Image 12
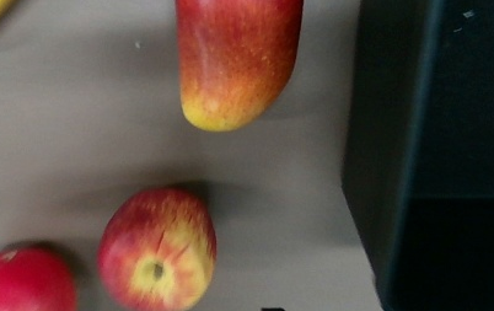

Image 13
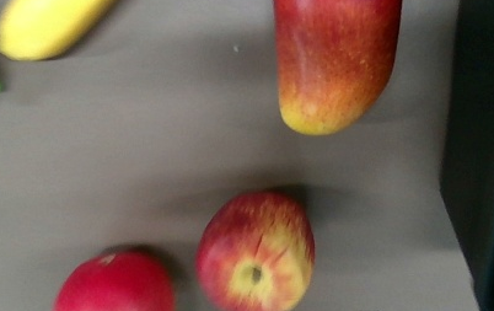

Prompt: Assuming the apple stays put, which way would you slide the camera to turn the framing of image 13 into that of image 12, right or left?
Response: right

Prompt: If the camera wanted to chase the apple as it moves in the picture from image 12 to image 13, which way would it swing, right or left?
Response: right

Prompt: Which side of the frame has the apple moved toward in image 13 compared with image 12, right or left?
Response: right

